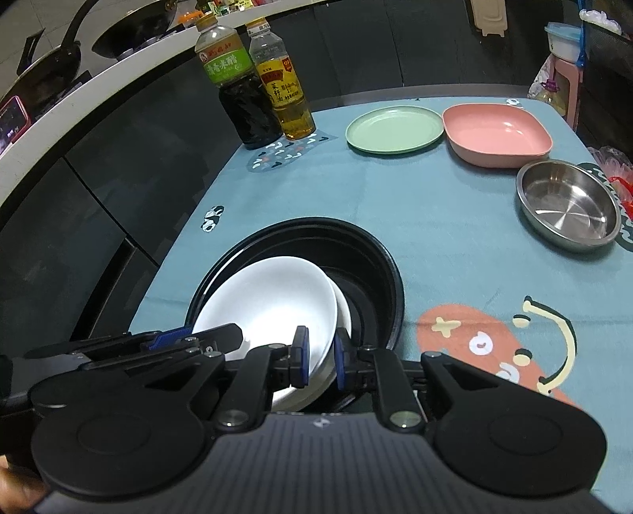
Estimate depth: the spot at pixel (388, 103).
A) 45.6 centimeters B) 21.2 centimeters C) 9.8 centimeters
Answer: A
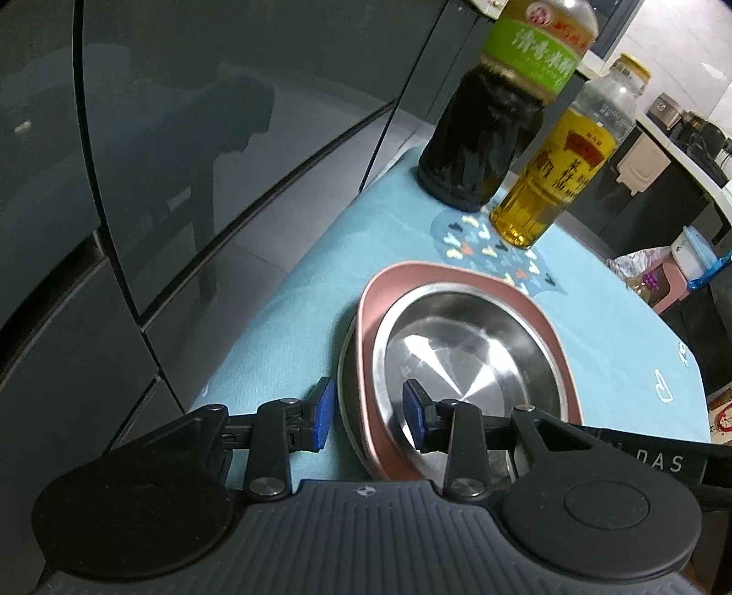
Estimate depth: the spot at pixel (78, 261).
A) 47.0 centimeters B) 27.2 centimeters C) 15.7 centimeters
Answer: C
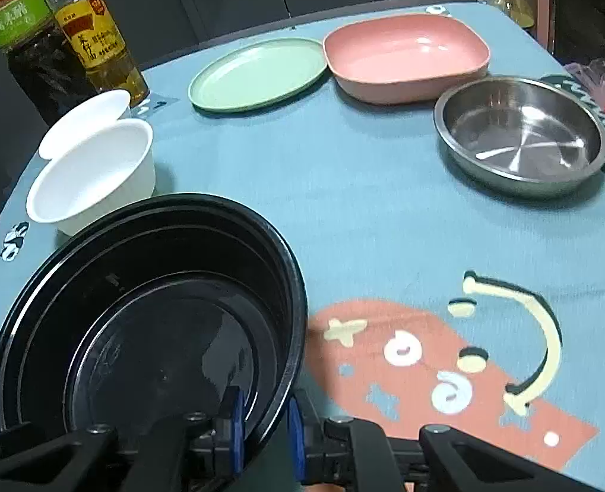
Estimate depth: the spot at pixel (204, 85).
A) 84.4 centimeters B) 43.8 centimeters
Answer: B
